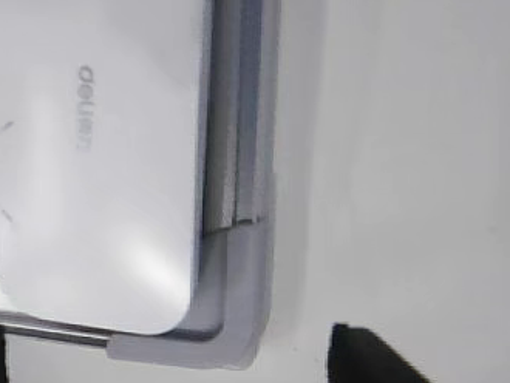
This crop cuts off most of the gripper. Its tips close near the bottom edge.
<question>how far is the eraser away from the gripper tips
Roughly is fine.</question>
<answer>about 104 mm</answer>
